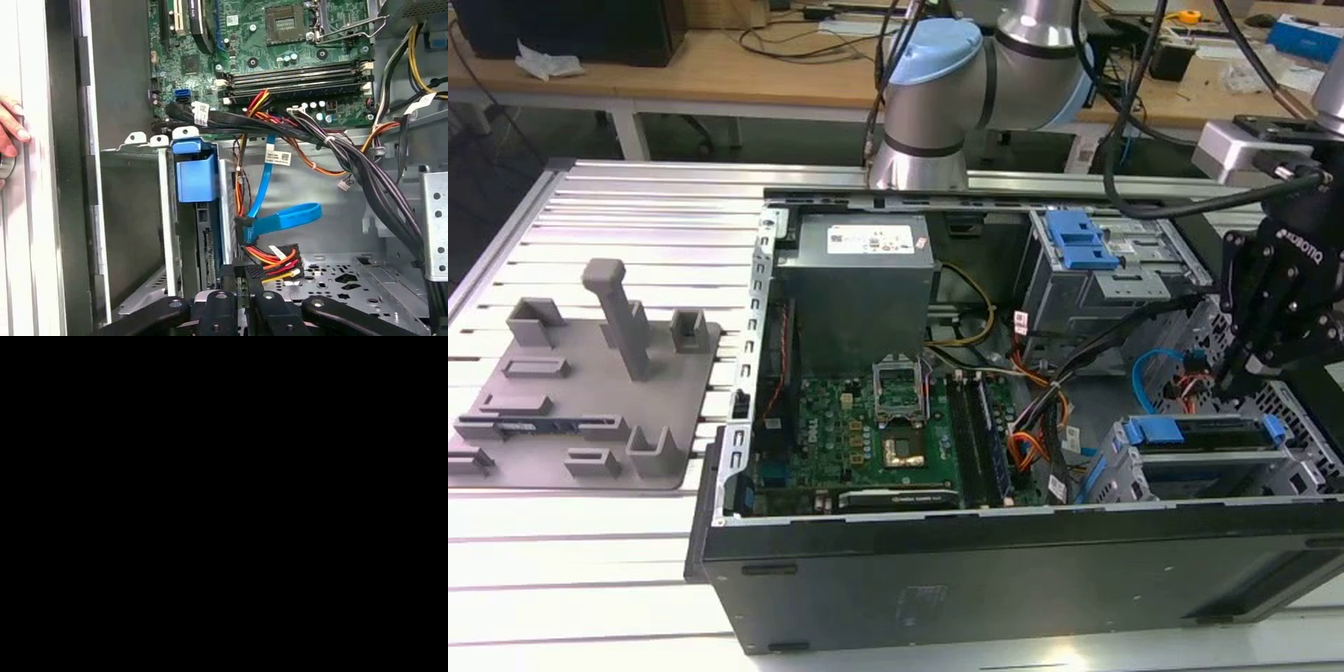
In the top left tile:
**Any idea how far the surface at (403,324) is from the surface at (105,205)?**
22 cm

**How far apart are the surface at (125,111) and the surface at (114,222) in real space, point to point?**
10 cm

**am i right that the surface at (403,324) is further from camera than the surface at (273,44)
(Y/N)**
N

